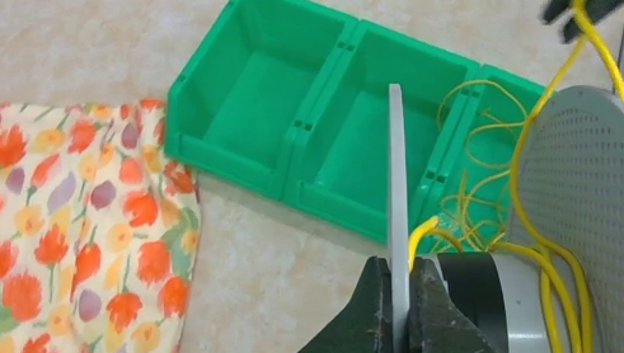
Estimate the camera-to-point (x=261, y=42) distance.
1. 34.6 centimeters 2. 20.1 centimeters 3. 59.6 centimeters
3.
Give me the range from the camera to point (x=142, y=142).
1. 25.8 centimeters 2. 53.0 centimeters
2.
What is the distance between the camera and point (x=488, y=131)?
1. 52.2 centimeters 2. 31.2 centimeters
1.
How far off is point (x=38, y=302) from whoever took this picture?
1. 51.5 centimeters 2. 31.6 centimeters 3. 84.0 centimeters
1.
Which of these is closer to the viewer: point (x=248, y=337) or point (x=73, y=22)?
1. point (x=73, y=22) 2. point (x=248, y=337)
2.
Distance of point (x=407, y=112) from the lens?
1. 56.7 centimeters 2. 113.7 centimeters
1.
